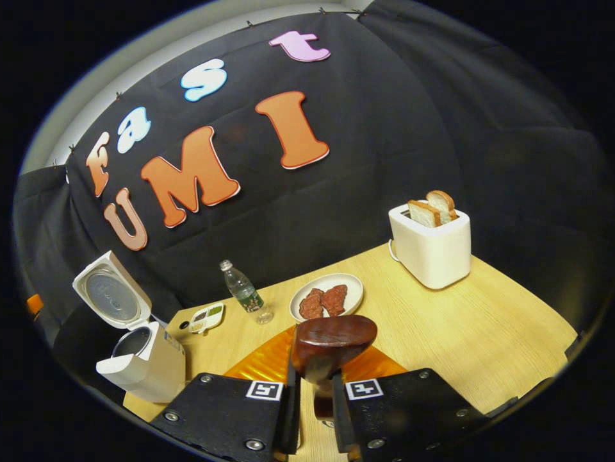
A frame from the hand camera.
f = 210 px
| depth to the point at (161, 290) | 0.754m |
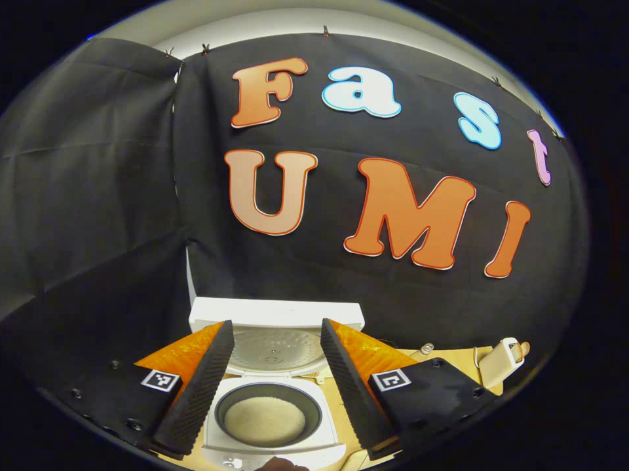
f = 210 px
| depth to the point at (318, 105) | 0.545m |
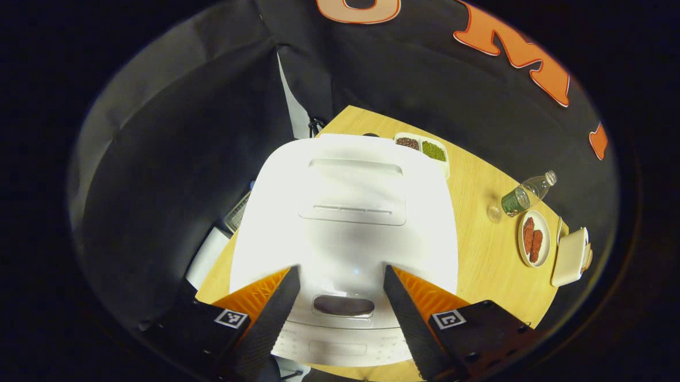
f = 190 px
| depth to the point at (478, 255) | 0.315m |
